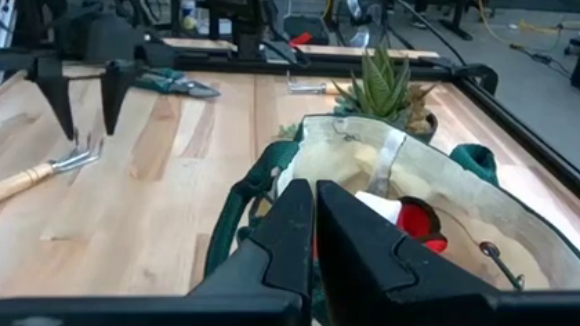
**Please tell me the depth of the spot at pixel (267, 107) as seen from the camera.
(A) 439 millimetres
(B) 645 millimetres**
B

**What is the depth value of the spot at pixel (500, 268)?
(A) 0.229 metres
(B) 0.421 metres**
A

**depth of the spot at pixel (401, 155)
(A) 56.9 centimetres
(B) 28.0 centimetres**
B

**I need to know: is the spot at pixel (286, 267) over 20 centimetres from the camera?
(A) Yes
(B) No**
B

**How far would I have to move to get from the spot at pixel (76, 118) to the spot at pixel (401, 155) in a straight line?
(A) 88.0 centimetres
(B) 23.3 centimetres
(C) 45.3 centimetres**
C

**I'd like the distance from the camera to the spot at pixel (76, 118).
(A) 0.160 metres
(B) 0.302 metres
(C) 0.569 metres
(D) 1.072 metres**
C

